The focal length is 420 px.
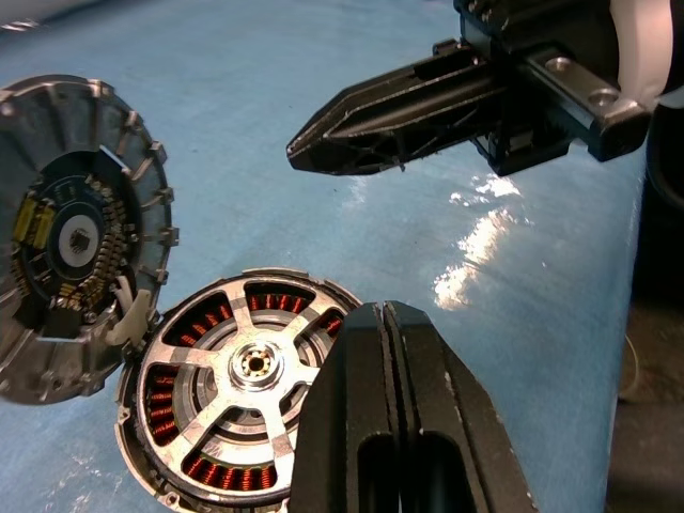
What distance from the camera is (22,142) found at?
0.097 metres

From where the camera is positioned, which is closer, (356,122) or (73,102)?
(73,102)

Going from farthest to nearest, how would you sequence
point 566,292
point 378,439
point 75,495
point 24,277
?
point 566,292, point 75,495, point 24,277, point 378,439

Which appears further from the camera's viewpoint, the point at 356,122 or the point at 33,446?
the point at 33,446

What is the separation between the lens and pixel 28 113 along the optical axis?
96mm

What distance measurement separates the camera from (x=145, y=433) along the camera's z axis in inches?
4.71

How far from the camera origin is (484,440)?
0.063 meters

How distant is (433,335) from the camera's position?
0.080m

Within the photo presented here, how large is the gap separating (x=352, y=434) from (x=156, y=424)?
0.085m

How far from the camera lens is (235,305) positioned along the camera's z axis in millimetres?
145

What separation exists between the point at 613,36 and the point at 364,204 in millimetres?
175

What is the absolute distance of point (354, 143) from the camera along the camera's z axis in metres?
0.131

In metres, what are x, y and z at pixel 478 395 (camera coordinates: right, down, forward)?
(0.022, 0.022, 0.070)

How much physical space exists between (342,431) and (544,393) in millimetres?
162

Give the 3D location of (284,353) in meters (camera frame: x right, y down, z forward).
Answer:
(-0.018, 0.029, 0.132)

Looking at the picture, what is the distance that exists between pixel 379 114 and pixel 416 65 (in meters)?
0.023

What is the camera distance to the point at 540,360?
0.667 feet
